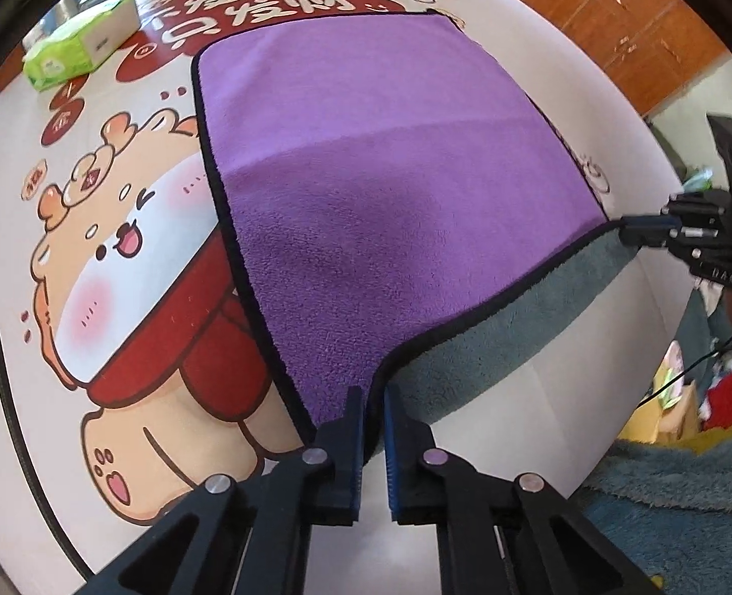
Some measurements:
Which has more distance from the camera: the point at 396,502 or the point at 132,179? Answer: the point at 132,179
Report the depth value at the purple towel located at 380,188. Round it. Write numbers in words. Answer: seventeen centimetres
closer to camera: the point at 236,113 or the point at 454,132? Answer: the point at 236,113
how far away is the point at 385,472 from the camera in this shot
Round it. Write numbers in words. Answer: thirteen centimetres
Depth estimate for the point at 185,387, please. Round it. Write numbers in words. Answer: thirteen centimetres
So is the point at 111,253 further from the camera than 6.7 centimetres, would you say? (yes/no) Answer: yes
